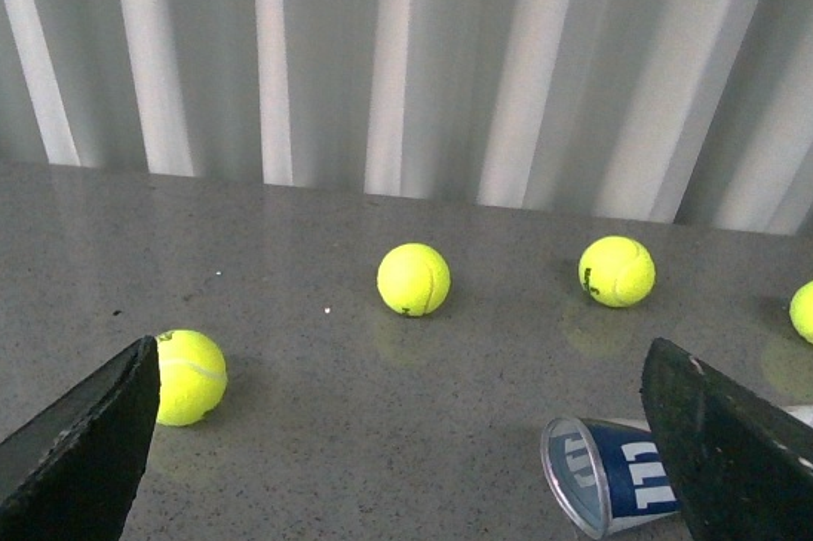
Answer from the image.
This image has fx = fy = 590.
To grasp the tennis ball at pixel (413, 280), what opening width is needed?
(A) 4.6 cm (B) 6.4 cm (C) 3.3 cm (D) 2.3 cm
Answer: (B) 6.4 cm
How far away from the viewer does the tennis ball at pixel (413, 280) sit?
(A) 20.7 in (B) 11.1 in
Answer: (A) 20.7 in
